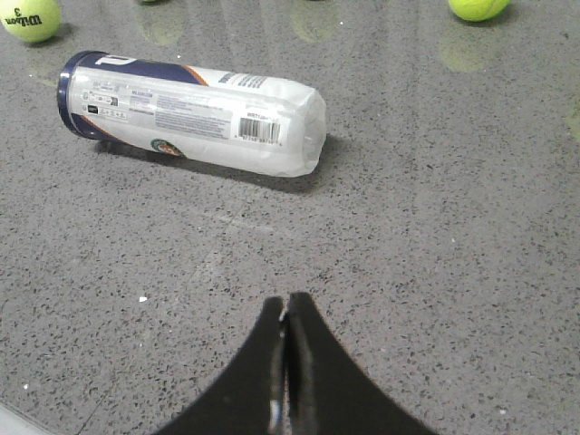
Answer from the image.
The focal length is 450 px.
**Question:** Let me know the depth of the Wilson tennis ball @ [33, 20]. (in mm)
**Answer:** The depth is 547 mm.

**Question:** Give me the depth of the can @ [260, 124]. (in mm)
**Answer:** Around 315 mm.

**Question:** What is the maximum extent of the can @ [260, 124], in mm?
**Answer:** I'd say 220 mm.

